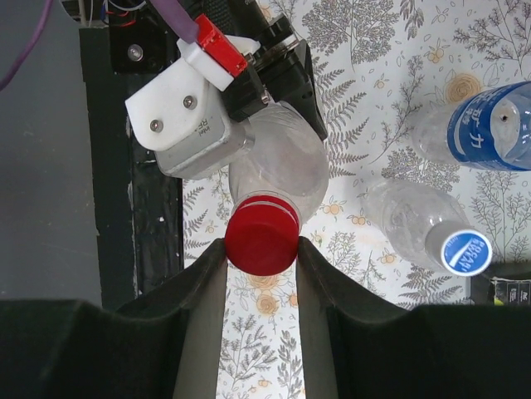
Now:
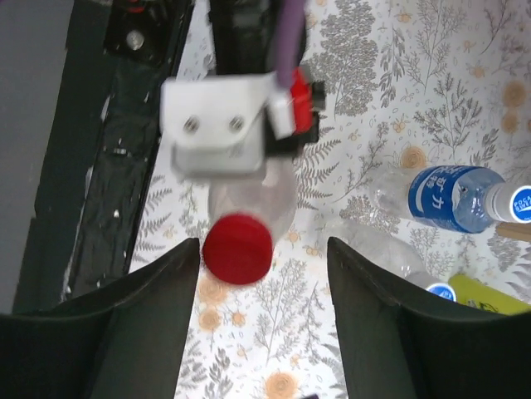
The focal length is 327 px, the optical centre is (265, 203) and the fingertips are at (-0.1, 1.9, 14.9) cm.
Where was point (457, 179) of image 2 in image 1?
[494, 107]
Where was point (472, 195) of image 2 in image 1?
[517, 122]
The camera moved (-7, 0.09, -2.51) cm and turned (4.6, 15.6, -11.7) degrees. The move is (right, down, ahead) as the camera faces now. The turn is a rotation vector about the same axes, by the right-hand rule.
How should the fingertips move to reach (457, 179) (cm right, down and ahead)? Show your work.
In image 1: (494, 107)
Lens distortion: small
With the camera's turn undone = (494, 107) rotated by (-4.6, -15.6, 11.7) degrees = (388, 179)
Parallax in x = 388 − 457 = -69 px
Pixels from centre = 388 − 265 = 123 px
Depth = (focal length × move right − pixels from centre × move ahead) ÷ parallax = (327 × (-7) − 123 × (-2.51)) ÷ (-69) = (-2289 − (-308.73)) ÷ (-69) = -1980.27 ÷ (-69) = 28.7 cm
Right of the camera = (x − centre x) × depth ÷ focal length = (457 − 265) × 28.7 ÷ 327 = 16.9 cm
Down from the camera = (y − centre y) × depth ÷ focal length = (179 − 203) × 28.7 ÷ 327 = -2.1 cm
From the fingertips = (right, down, depth) − fingertips = (16.9, -2.1, 28.7) − (-0.1, 1.9, 14.9) = (17.0, -4.0, 13.8) cm
Would the fingertips close on that exact spot? no
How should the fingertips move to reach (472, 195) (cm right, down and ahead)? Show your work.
In image 1: (517, 122)
Lens distortion: small
With the camera's turn undone = (517, 122) rotated by (-4.6, -15.6, 11.7) degrees = (402, 195)
Parallax in x = 402 − 472 = -70 px
Pixels from centre = 402 − 265 = 137 px
Depth = (focal length × move right − pixels from centre × move ahead) ÷ parallax = (327 × (-7) − 137 × (-2.51)) ÷ (-70) = (-2289 − (-343.87)) ÷ (-70) = -1945.13 ÷ (-70) = 27.8 cm
Right of the camera ≈ 17.8 cm
Down from the camera ≈ -0.6 cm
From the fingertips = (right, down, depth) − fingertips = (17.8, -0.6, 27.8) − (-0.1, 1.9, 14.9) = (17.9, -2.5, 12.9) cm
Would the fingertips close on that exact spot? no
